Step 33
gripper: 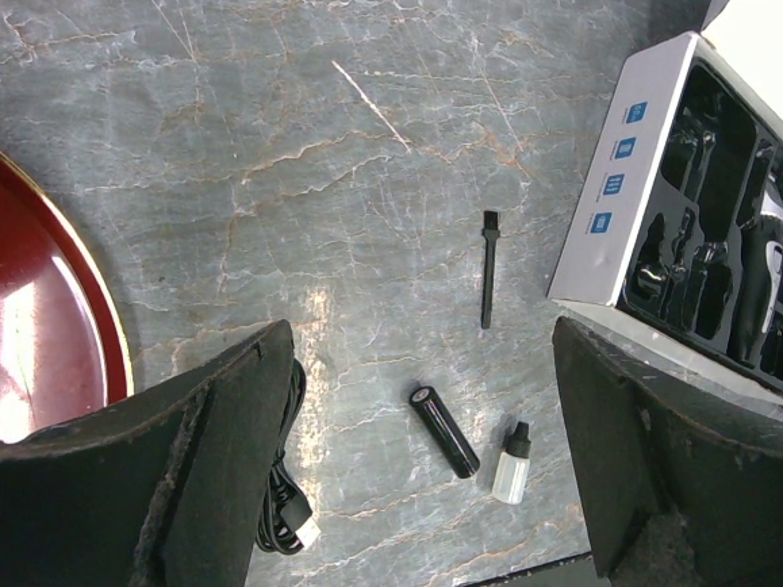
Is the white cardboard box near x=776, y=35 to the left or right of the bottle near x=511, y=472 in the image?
right
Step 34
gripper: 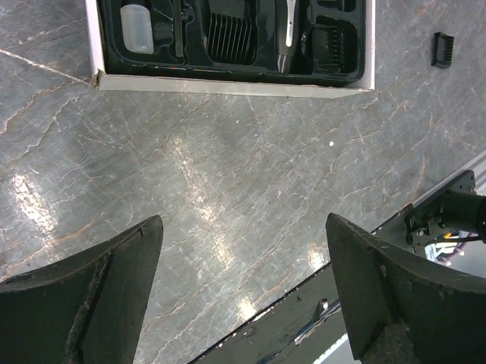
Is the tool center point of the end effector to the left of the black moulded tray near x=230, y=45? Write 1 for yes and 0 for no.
0
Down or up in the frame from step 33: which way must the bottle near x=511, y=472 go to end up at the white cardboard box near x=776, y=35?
up
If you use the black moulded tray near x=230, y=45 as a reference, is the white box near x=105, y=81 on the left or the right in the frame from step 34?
left
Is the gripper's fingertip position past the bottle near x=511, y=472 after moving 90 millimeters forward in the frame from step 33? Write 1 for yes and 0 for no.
1
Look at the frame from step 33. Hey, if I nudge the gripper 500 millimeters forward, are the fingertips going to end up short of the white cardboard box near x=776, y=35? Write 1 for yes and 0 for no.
0
